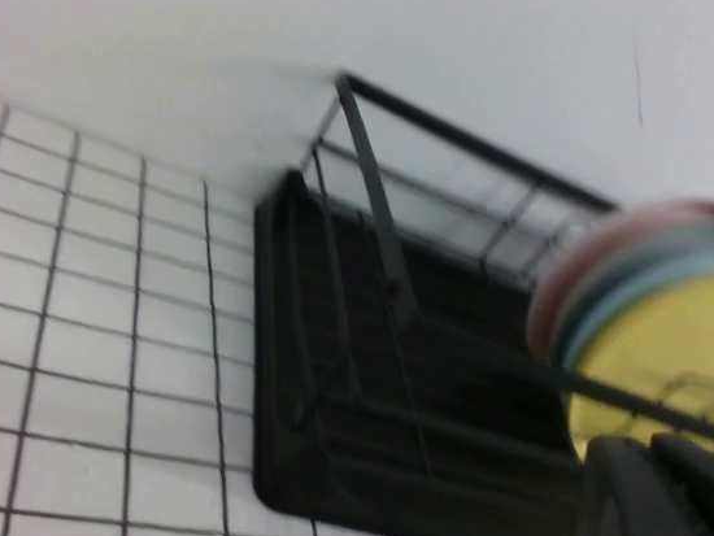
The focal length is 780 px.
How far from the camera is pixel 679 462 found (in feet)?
0.335

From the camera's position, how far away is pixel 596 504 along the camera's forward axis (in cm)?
10.7

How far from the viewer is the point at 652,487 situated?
96 millimetres

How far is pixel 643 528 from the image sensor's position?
87 mm

